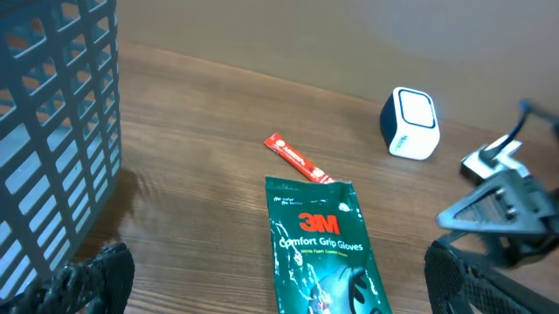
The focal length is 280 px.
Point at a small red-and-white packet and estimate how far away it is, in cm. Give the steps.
Position in the image: (276, 144)
Endpoints: (270, 137), (324, 183)
Span in the image = √((324 - 270)² + (183 - 137)²) = 71 px
Real span ≈ 12.1 cm
Depth = focal length · real span / span in the image = 280 · 12.1 / 71 = 47.7 cm
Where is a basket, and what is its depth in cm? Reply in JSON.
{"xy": [58, 48], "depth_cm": 16.9}
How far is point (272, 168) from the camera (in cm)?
44.8
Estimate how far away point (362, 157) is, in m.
0.522
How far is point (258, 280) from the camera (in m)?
0.320
